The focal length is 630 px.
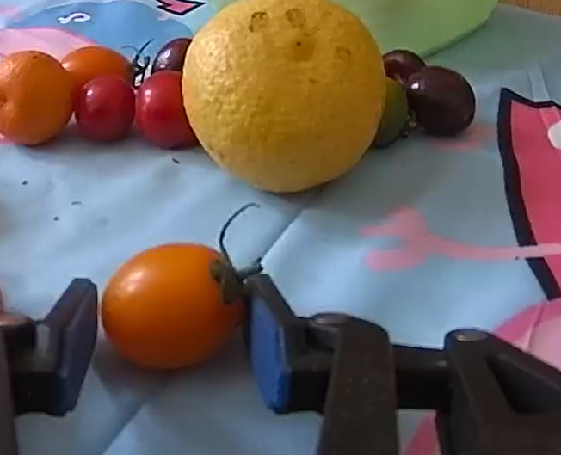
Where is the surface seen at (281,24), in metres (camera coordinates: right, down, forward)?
(0.001, -0.061, 0.187)

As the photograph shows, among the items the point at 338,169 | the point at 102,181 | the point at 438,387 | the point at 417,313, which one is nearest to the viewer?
the point at 438,387

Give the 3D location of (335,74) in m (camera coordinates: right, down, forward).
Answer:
(0.017, -0.045, 0.188)

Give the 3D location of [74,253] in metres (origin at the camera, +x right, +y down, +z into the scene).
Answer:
(-0.063, 0.009, 0.192)

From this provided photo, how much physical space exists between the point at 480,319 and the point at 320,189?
7.6 centimetres

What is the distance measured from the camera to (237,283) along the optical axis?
0.456ft

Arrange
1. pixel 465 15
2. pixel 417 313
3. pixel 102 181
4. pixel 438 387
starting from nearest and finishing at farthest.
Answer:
pixel 438 387 → pixel 417 313 → pixel 102 181 → pixel 465 15

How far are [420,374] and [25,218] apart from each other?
15.5 centimetres

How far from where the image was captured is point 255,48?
18.5 centimetres

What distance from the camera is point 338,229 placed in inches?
7.95

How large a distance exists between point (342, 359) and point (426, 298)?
0.092 meters

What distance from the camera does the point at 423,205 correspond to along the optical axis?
0.212 m

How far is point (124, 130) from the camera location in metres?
0.241

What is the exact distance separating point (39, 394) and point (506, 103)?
24.0 centimetres

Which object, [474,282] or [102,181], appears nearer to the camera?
[474,282]

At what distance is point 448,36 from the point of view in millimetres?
317

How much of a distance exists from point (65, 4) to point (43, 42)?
0.072 m

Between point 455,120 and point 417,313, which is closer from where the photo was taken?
point 417,313

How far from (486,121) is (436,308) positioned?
4.51 inches

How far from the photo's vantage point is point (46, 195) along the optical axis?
0.710 ft

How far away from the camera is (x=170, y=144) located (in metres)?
0.237

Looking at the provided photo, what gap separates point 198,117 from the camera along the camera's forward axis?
0.197 metres

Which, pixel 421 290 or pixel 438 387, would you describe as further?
pixel 421 290
